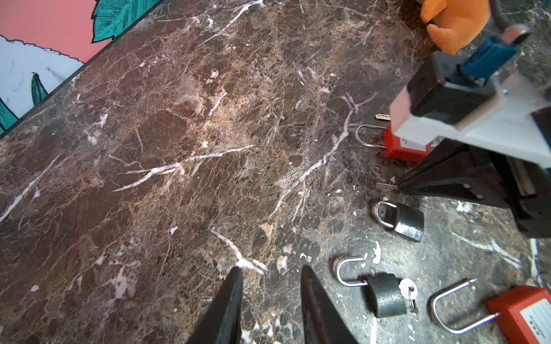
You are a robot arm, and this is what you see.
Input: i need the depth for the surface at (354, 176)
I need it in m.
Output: ~0.236 m.
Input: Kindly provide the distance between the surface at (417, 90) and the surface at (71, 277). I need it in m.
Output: ~0.338 m.
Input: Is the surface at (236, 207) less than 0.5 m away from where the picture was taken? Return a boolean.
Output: True
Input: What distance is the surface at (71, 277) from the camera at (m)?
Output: ~0.194 m.
